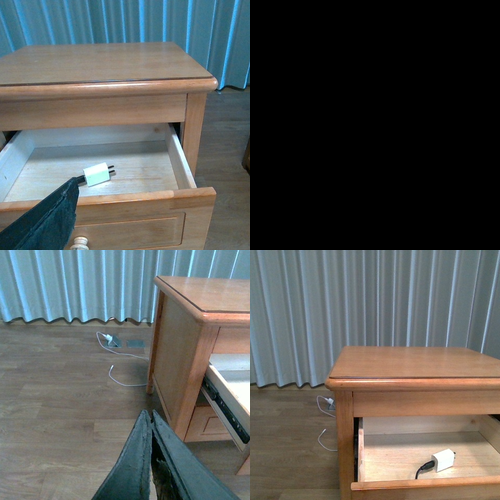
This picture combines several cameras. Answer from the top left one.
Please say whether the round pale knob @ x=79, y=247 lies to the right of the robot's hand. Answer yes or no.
No.
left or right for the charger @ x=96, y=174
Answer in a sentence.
The lateral correction needed for the charger @ x=96, y=174 is to the left.
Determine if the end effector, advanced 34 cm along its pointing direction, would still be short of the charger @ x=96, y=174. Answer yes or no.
No.
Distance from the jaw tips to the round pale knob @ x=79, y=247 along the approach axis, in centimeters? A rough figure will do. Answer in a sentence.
The remaining forward travel before the fingers are even with the round pale knob @ x=79, y=247 is 10 cm.
